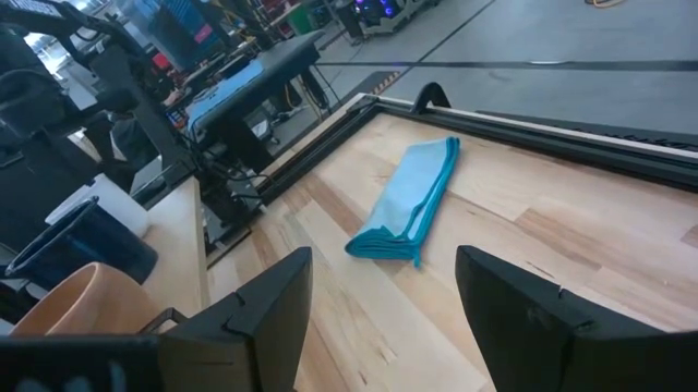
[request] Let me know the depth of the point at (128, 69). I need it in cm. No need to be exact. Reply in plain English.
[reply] The range from the camera to the point at (128, 69) is 61 centimetres.
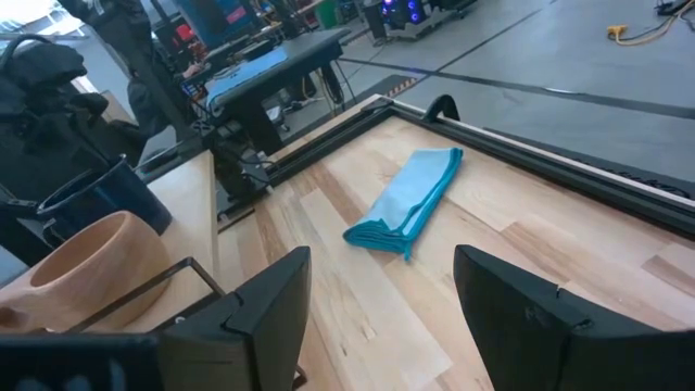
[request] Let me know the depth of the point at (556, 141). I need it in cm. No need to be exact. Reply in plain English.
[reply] The range from the camera to the point at (556, 141) is 188 centimetres.
